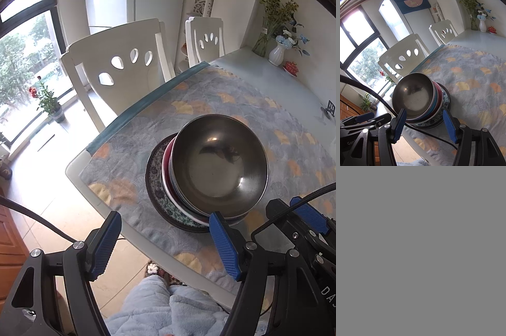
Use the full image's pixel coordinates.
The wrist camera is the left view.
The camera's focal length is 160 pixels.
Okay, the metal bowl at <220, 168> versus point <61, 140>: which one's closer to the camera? metal bowl at <220, 168>
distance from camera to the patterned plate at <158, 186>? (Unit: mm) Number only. 248
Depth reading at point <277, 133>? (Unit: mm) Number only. 362
